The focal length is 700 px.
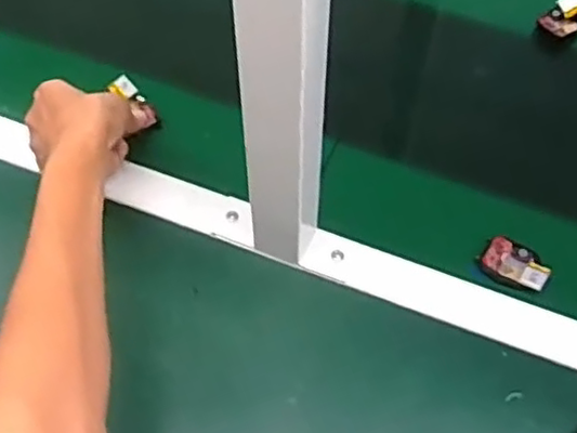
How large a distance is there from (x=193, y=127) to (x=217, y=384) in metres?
0.251

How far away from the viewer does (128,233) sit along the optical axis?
580 mm

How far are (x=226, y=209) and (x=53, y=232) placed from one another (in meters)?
0.187

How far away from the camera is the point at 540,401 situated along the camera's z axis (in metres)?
0.499

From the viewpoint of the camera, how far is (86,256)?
1.464 feet

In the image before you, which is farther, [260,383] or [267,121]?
[260,383]

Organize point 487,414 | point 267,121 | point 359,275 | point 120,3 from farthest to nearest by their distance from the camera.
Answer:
1. point 120,3
2. point 359,275
3. point 487,414
4. point 267,121

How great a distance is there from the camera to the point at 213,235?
578 millimetres

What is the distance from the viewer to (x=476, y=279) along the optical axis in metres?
0.558

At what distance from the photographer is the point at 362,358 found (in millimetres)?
522

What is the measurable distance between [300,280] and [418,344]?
0.337 feet

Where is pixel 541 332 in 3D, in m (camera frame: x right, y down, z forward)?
(0.192, 0.089, 0.519)

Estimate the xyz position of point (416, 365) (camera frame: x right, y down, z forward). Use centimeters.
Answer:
(9.6, 11.3, 51.5)

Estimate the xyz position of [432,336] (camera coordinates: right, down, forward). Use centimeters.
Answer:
(10.9, 9.2, 52.1)

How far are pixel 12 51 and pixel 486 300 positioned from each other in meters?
0.488

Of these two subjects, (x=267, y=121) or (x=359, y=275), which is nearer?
(x=267, y=121)

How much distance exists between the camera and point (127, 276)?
0.566m

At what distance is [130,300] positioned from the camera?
0.557m

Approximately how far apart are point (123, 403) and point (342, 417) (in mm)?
166

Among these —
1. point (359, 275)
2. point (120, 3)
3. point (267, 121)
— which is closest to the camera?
point (267, 121)

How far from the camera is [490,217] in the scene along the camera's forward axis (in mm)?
593

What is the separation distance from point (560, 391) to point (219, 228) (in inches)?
11.57
